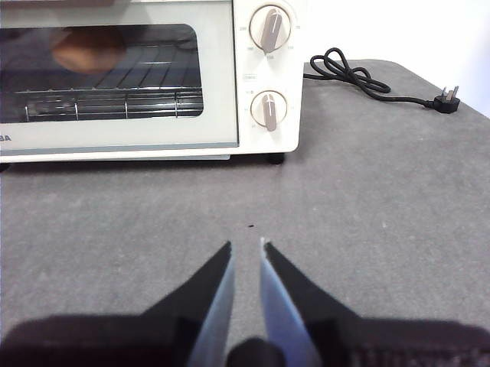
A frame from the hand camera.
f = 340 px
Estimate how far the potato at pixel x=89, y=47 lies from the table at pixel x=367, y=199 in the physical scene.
Roughly 30.4 cm.
